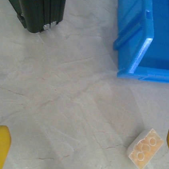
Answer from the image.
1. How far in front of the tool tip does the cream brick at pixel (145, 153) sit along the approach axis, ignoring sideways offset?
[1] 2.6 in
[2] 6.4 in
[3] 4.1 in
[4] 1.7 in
[3] 4.1 in
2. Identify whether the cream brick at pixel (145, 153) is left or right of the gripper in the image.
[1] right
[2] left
[1] right
